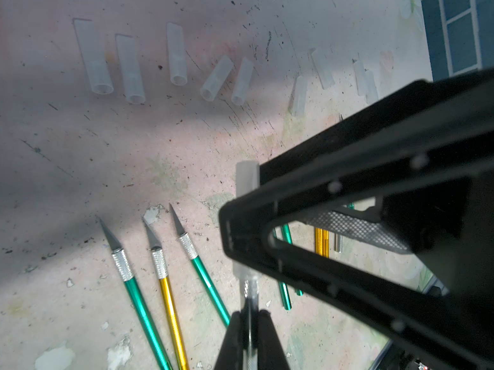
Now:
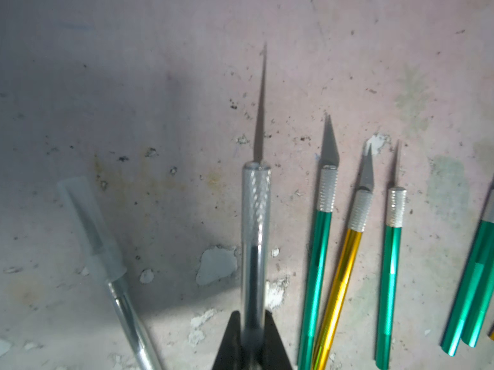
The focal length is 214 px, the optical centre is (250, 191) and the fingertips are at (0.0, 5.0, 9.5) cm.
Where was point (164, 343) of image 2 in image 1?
out of view
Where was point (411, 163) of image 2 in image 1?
[189, 211]
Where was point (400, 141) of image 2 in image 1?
[171, 203]
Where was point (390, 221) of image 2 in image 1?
[189, 256]
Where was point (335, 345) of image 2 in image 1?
[196, 356]
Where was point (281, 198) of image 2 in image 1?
[88, 288]
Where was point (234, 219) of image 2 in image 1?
[53, 323]
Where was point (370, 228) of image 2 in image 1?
[179, 266]
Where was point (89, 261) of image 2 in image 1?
out of view
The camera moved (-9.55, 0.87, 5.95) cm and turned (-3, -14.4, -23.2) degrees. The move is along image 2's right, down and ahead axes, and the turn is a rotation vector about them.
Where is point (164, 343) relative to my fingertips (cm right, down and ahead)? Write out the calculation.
Same point in image 1: out of view, so can't triangulate
Depth ≈ 10.5 cm
Right of the camera ≈ -4.2 cm
Down from the camera ≈ 7.0 cm
From the fingertips = (right, down, depth) − fingertips = (-4.2, 7.0, 10.5) − (0.0, 5.0, 9.5) = (-4.2, 2.0, 1.0) cm
Between the fingers? no
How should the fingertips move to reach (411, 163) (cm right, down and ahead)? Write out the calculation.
Same point in image 1: (189, 211)
Lens distortion: small
With the camera's turn undone = (189, 211) rotated by (3, 14.4, 23.2) degrees = (242, 185)
Disparity in x = 242 − 411 = -169 px
Pixels from centre = 242 − 250 = -8 px
Depth = (focal length × move right − pixels from centre × move ahead) ÷ disparity = (214 × (-9.55) − (-8) × 5.95) ÷ (-169) = (-2043.7 − (-47.6)) ÷ (-169) = -1996.1 ÷ (-169) = 11.8 cm
Right of the camera = (x − centre x) × depth ÷ focal length = (411 − 250) × 11.8 ÷ 214 = 8.9 cm
Down from the camera = (y − centre y) × depth ÷ focal length = (163 − 191) × 11.8 ÷ 214 = -1.5 cm
From the fingertips = (right, down, depth) − fingertips = (8.9, -1.5, 11.8) − (0.0, 5.0, 9.5) = (8.9, -6.5, 2.3) cm
Between the fingers? no
